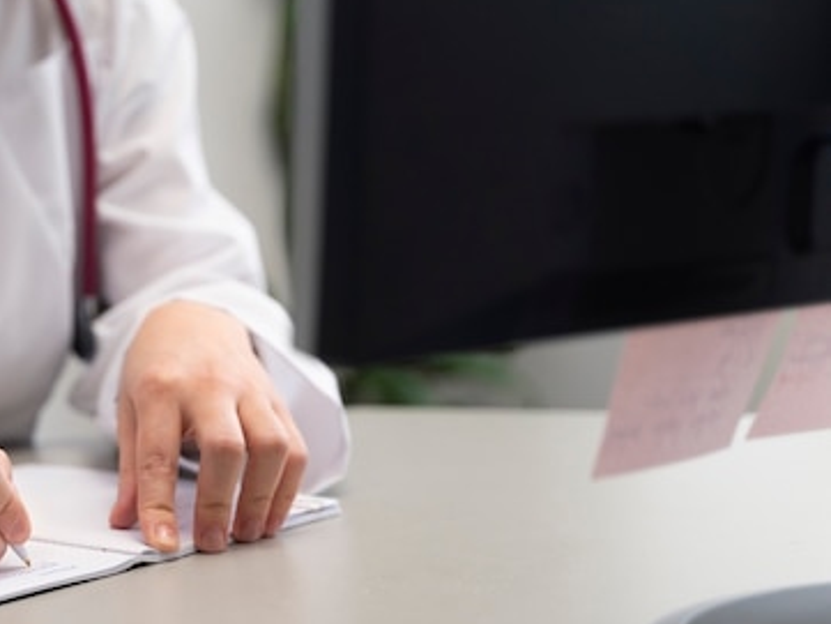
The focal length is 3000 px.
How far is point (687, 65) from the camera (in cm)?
92.8
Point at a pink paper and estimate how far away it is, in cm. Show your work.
Location: (682, 390)
Edge pixels: (595, 470), (779, 314)
Apparent size = sqrt((779 - 595)**2 + (470 - 314)**2) = 241 px
Physical size ~ 7.7 cm
Depth = focal length * physical size / apparent size = 3000 * 7.7 / 241 = 95.9 cm
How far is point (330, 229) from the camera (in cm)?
88.8
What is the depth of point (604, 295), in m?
0.92
